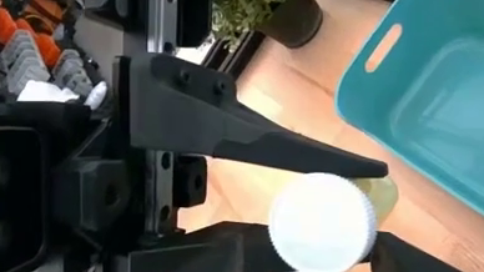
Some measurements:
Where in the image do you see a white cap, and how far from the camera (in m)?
<321, 222>, 0.098 metres
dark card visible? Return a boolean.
False
